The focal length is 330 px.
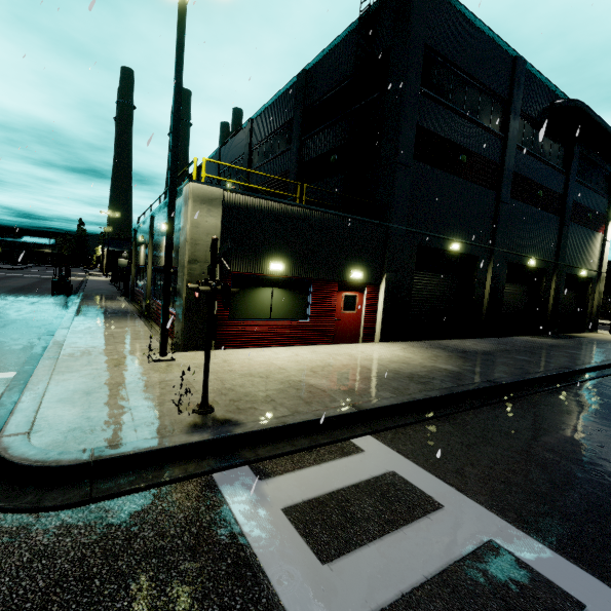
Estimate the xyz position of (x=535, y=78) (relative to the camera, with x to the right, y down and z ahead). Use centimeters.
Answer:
(1296, -1282, 1867)

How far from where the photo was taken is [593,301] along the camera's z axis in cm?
2691

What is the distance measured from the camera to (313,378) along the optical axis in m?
8.12

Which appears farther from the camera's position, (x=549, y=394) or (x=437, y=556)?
(x=549, y=394)

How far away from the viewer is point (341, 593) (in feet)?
9.48

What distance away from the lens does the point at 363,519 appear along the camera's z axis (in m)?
3.81

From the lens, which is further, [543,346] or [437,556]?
[543,346]

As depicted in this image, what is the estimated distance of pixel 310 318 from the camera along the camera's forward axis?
12.1m

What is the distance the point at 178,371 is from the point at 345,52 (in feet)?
57.8

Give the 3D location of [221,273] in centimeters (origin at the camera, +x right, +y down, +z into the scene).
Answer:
(-263, -99, 1013)

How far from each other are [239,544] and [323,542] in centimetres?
85

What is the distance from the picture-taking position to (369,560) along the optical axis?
3.26m

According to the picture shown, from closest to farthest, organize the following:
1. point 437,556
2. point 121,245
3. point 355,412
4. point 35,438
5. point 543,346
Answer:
point 437,556 < point 35,438 < point 355,412 < point 543,346 < point 121,245

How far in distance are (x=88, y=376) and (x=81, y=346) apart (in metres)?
2.92

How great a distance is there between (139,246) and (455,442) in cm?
2143

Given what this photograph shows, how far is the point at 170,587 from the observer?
277 centimetres

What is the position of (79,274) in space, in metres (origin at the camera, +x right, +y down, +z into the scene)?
(-43.18, -5.87, 61.68)

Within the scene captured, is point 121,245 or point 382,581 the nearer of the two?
point 382,581

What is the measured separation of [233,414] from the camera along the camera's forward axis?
5.65 meters

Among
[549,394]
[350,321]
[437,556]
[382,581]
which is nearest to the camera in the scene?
[382,581]

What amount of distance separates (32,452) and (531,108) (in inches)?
1003

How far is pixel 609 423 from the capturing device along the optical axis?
7608 millimetres

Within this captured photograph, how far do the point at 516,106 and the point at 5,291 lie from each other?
35.1 metres
